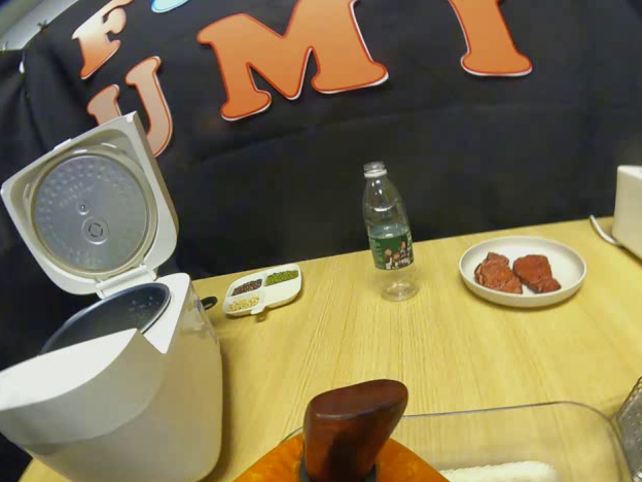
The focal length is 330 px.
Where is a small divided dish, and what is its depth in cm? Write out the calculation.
Position in the image: (265, 288)
Endpoints: (222, 304), (301, 277)
Apparent size = √((301 − 222)² + (304 − 277)²) = 83 px
True size ≈ 16.2 cm
Depth = focal length × true size ÷ apparent size = 330 × 16.2 ÷ 83 = 64.4 cm
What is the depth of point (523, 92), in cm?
46.6
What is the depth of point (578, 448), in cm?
18.6
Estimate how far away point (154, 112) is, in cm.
56.4
